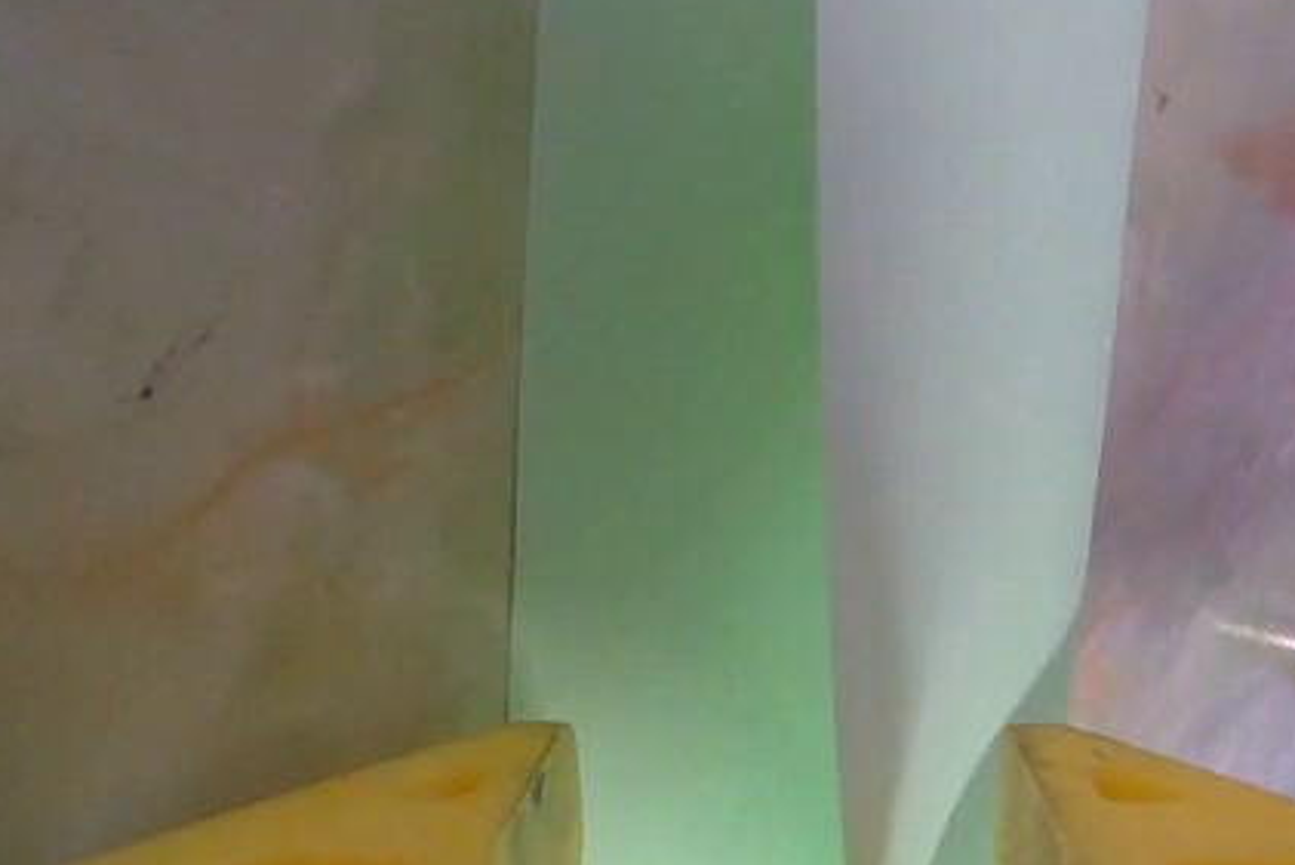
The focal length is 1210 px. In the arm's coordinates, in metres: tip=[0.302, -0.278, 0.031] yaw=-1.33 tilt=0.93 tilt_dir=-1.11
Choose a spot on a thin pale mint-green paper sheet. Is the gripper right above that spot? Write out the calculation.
Thin pale mint-green paper sheet: at (681, 592)
Going straight down, the gripper lands at: (659, 644)
Gap right in the picture ≈ 0.003 m
Gap up in the picture ≈ 0.003 m
Picture right, in the arm's axes = (cos(yaw), sin(yaw)) = (cos(-1.33), sin(-1.33)) = (0.238, -0.971)
Picture up, in the arm's axes = (-sin(yaw), cos(yaw)) = (0.971, 0.238)
Move = gap right · picture right + gap up · picture up = 0.003 · (0.238, -0.971) + 0.003 · (0.971, 0.238) = (0.004, -0.002) m
Goal = tip + move = (0.302, -0.278) + (0.004, -0.002) = (0.306, -0.280) m
Distance to move = √(0.004² + (-0.002)²) = 0.004 m
Lined up (within 0.02 m)? 0.004 < 0.02, so yes
